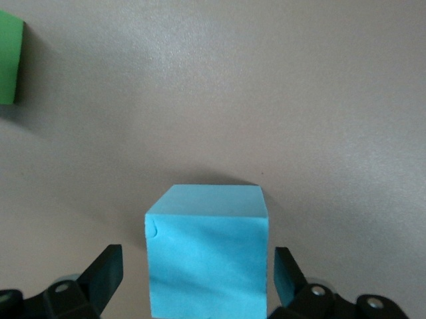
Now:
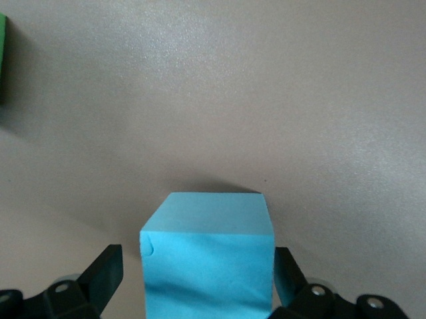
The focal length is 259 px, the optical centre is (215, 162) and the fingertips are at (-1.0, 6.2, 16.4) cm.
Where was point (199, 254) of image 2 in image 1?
[199, 236]
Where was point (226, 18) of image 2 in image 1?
[225, 22]
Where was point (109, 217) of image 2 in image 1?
[114, 209]
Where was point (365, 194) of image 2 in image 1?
[357, 186]
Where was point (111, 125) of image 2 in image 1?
[118, 121]
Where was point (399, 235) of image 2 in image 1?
[390, 226]
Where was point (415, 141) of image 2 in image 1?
[403, 136]
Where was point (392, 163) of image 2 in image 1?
[381, 157]
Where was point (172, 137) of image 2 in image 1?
[175, 133]
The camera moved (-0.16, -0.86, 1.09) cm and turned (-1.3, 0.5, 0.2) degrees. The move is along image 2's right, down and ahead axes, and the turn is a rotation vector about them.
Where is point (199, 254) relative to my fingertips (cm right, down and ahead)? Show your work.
Match in image 1: (199, 236)
Lens distortion: small
With the camera's turn undone = (199, 236) rotated by (1.3, -0.5, -0.2) degrees = (197, 230)
Disparity in y = 230 − 254 = -24 px
Pixels from centre = 230 − 162 = 68 px
Depth = (focal length × move down − pixels from centre × move ahead) ÷ disparity = (259 × (-0.86) − 68 × 1.09) ÷ (-24) = (-222.74 − 74.12) ÷ (-24) = -296.86 ÷ (-24) = 12.4 cm
Right of the camera = (x − centre x) × depth ÷ focal length = (199 − 215) × 12.4 ÷ 259 = -0.8 cm
Down from the camera = (y − centre y) × depth ÷ focal length = (254 − 162) × 12.4 ÷ 259 = 4.4 cm
Offset = (right, down, depth) − fingertips = (-0.8, 4.4, 12.4) − (-1.0, 6.2, 16.4) = (0.2, -1.8, -4.0) cm
Between the fingers? no
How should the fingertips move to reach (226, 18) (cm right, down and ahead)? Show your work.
Match in image 1: (225, 22)
Lens distortion: small
With the camera's turn undone = (225, 22) rotated by (1.3, -0.5, -0.2) degrees = (222, 14)
Disparity in x = 222 − 226 = -4 px, too small to triangulate
Depth by eye ≈ 15.4 cm
Right of the camera = (x − centre x) × depth ÷ focal length = (226 − 215) × 15.4 ÷ 259 = 0.7 cm
Down from the camera = (y − centre y) × depth ÷ focal length = (18 − 162) × 15.4 ÷ 259 = -8.6 cm
Offset = (right, down, depth) − fingertips = (0.7, -8.6, 15.4) − (-1.0, 6.2, 16.4) = (1.7, -14.8, -1.0) cm
Between the fingers? no
